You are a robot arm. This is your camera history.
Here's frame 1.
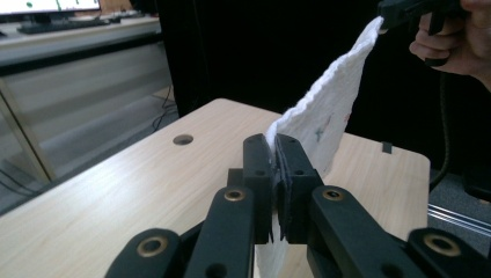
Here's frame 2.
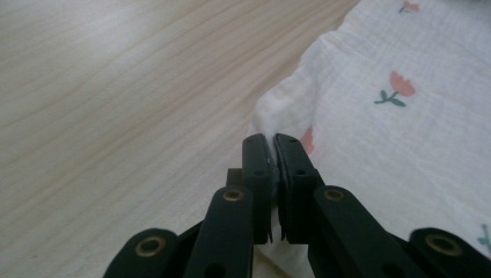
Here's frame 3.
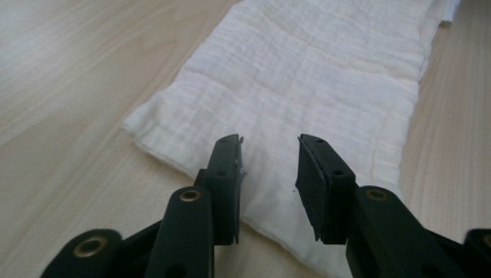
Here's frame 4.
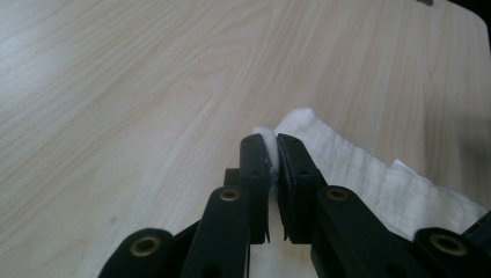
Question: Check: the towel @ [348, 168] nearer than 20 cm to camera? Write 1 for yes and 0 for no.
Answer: 1

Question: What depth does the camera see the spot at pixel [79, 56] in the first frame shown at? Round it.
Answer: Depth: 110 cm.

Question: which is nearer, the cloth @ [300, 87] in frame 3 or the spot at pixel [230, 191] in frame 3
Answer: The spot at pixel [230, 191] in frame 3 is in front.

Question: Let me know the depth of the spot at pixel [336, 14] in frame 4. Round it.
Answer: Close to 26 cm.

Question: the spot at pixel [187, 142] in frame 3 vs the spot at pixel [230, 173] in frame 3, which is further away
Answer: The farther one is the spot at pixel [187, 142] in frame 3.

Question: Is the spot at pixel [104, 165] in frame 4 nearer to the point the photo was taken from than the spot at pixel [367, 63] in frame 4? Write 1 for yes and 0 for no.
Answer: 1

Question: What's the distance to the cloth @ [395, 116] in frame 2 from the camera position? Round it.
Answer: 14 cm.

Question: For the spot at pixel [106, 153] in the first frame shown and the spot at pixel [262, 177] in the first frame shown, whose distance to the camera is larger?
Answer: The spot at pixel [106, 153] in the first frame shown is farther.

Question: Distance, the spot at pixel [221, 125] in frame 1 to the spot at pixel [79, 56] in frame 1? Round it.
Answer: Around 86 cm.

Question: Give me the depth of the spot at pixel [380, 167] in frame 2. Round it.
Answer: The depth is 12 cm.

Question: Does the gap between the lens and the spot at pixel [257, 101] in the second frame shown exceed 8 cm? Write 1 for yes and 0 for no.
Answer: 1

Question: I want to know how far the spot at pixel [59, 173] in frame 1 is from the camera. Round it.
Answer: Depth: 145 cm.

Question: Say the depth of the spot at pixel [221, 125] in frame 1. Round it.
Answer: I'd say 67 cm.

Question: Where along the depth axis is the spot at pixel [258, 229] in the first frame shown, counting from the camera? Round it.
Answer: Looks like 8 cm.

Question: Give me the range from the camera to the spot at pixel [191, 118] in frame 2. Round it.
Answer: About 12 cm.

